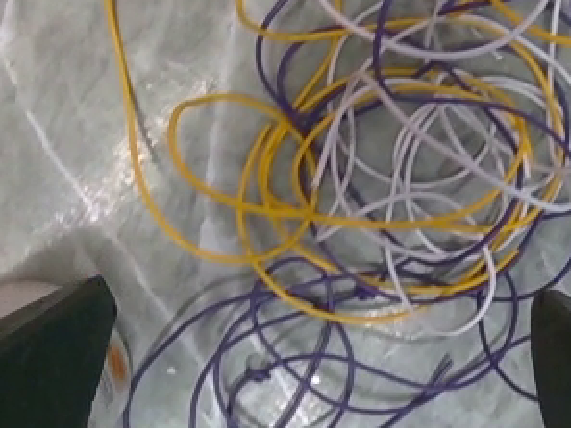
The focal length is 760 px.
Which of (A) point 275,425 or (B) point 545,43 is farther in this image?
(A) point 275,425

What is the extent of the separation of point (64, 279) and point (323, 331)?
0.090 meters

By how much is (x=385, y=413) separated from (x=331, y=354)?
2.9cm

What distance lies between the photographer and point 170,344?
0.265 meters

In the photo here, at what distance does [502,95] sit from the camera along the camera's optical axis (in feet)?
0.816

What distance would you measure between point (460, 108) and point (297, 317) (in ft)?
0.301

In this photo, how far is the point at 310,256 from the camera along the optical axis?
25.6cm

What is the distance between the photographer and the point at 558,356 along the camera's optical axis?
12.7 cm

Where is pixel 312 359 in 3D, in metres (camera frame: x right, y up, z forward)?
(0.010, -0.051, 0.266)

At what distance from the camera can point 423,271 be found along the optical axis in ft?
0.859

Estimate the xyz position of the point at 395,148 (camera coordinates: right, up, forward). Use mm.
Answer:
(37, 22, 252)

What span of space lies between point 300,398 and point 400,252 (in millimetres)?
63

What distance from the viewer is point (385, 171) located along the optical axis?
0.840 feet

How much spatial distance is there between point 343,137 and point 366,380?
3.44 inches

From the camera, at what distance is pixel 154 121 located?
0.253m

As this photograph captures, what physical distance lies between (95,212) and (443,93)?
0.123 metres

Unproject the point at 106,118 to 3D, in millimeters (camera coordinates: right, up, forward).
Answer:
(-58, 32, 253)

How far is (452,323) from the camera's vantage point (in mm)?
265

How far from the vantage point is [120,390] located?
245 mm
